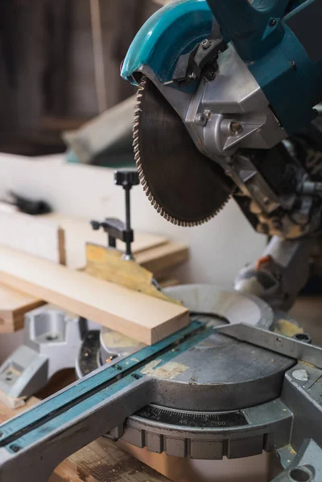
(1) distance from camera to the point at x=115, y=369?
Solution: about 89.8 cm
(2) How far off is the circular saw blade from whoever took this picture?
Solution: about 95.9 cm
(3) need distance the point at x=110, y=315 to the circular saw blade near x=175, y=163
Solution: about 23.4 cm
(4) For this image, determine the depth of the point at x=286, y=258.
Solution: about 122.4 cm
(5) Along the viewing direction, how far away is the point at x=110, y=315?
Solution: about 101.7 cm
(6) Judge whether the point at x=163, y=341 lies more than 210 cm away from the camera. Yes or no?
Solution: no
